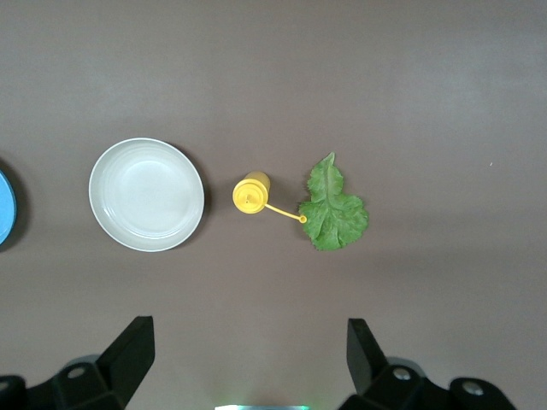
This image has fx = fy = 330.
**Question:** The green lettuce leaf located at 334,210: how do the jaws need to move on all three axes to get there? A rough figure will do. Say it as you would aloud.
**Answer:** Right twelve centimetres, up zero centimetres, forward forty-one centimetres

